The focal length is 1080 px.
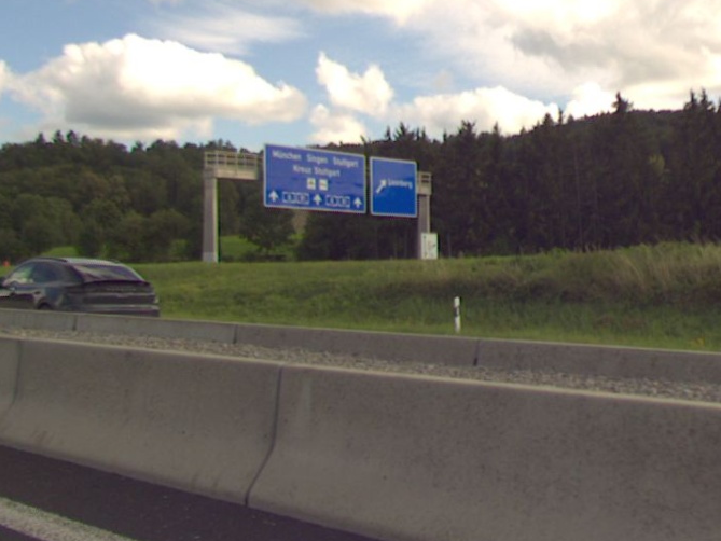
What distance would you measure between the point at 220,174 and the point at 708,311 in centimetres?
4701

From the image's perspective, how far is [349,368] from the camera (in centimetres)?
883

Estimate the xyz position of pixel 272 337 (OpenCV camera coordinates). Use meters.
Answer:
(-0.83, 0.65, 11.05)

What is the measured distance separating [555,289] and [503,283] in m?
2.10

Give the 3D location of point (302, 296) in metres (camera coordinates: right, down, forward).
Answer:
(-1.94, 0.91, 39.96)

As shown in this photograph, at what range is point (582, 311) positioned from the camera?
29244 mm

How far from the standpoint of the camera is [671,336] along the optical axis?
25511mm

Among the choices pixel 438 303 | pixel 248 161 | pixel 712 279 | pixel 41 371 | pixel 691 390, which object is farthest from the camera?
pixel 248 161

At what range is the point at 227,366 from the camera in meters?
9.06

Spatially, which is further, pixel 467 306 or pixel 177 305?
pixel 467 306

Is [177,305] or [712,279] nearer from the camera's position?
[177,305]

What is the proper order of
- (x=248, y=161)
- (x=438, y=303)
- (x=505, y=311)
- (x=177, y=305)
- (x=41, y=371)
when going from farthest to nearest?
1. (x=248, y=161)
2. (x=438, y=303)
3. (x=505, y=311)
4. (x=177, y=305)
5. (x=41, y=371)

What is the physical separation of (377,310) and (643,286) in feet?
32.7

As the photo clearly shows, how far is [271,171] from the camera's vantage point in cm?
7186

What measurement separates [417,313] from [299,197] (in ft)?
133

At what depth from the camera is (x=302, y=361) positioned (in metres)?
9.54

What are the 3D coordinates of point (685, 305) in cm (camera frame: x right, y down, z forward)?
(841, 90, 2693)

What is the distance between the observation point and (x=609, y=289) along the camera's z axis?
29.2 meters

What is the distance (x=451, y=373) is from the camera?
319 inches

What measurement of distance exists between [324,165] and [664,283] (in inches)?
1918

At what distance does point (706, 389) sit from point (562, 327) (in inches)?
876

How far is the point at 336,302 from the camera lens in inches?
1490
